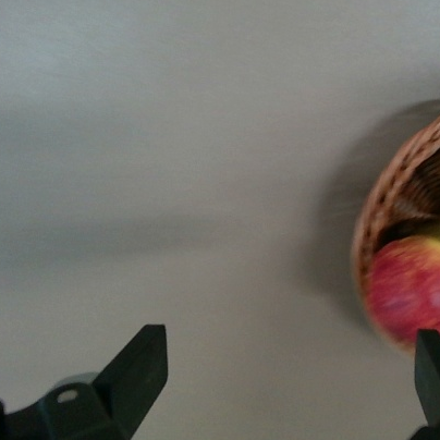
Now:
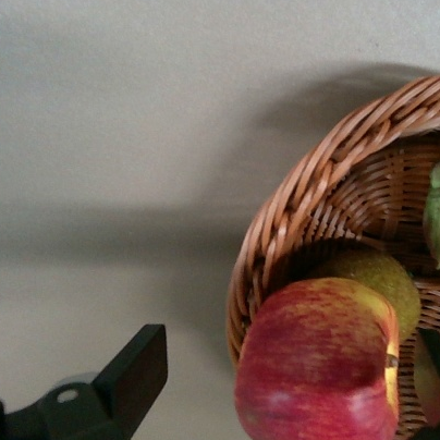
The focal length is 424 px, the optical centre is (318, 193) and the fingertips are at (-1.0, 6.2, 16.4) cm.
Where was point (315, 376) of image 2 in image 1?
[408, 283]
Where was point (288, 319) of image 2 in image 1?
[390, 258]
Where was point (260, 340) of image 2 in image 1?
[376, 272]
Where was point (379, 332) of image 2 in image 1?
out of view
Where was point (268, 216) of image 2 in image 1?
[367, 207]
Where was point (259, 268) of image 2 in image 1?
[368, 238]
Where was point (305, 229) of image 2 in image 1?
[392, 214]
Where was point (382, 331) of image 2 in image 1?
out of view
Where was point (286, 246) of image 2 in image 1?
[382, 224]
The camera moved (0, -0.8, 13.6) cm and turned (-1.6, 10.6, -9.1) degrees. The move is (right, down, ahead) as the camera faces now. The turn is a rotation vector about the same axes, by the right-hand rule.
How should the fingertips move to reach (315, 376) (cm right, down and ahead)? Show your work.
Match in image 1: (408, 283)
Lens distortion: small
Without the rotation = (408, 283) rotated by (1.6, -10.6, 9.1) degrees = (314, 276)
Shift in y = 276 - 376 = -100 px
Pixels from centre = 276 - 193 = 83 px
Depth = (focal length * move down - pixels from centre * move ahead) / shift = (424 * (-0.8) - 83 * 13.6) / (-100) = (-339.2 - 1128.8) / (-100) = -1468 / (-100) = 14.7 cm
Right of the camera = (x - centre x) * depth / focal length = (315 - 318) * 14.7 / 424 = -0.1 cm
Down from the camera = (y - centre y) * depth / focal length = (376 - 193) * 14.7 / 424 = 6.3 cm
Offset = (right, down, depth) - fingertips = (-0.1, 6.3, 14.7) - (-1.0, 6.2, 16.4) = (0.9, 0.1, -1.7) cm
Between the fingers? yes
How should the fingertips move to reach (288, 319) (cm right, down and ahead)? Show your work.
Match in image 1: (390, 258)
Lens distortion: small
Without the rotation = (390, 258) rotated by (1.6, -10.6, 9.1) degrees = (301, 249)
Shift in y = 249 - 319 = -70 px
Pixels from centre = 249 - 193 = 56 px
Depth = (focal length * move down - pixels from centre * move ahead) / shift = (424 * (-0.8) - 56 * 13.6) / (-70) = (-339.2 - 761.6) / (-70) = -1100.8 / (-70) = 15.7 cm
Right of the camera = (x - centre x) * depth / focal length = (288 - 318) * 15.7 / 424 = -1.1 cm
Down from the camera = (y - centre y) * depth / focal length = (319 - 193) * 15.7 / 424 = 4.7 cm
Offset = (right, down, depth) - fingertips = (-1.1, 4.7, 15.7) - (-1.0, 6.2, 16.4) = (-0.1, -1.5, -0.7) cm
Between the fingers? maybe
